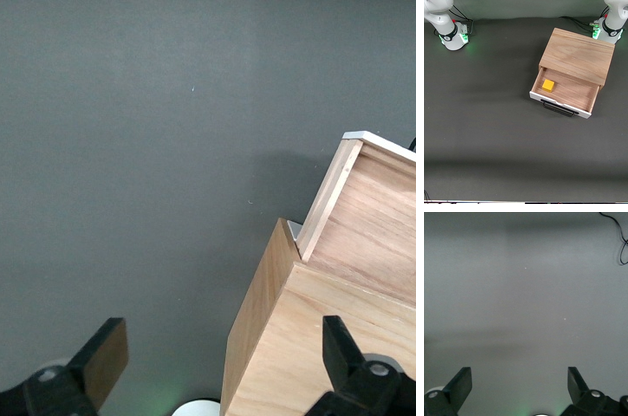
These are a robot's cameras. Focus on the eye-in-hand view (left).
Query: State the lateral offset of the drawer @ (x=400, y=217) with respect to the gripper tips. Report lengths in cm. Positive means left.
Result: -20.7
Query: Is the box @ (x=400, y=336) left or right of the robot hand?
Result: right
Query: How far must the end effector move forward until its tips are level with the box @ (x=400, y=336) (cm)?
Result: 21.8
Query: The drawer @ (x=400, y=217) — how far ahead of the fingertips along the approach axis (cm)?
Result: 26.8
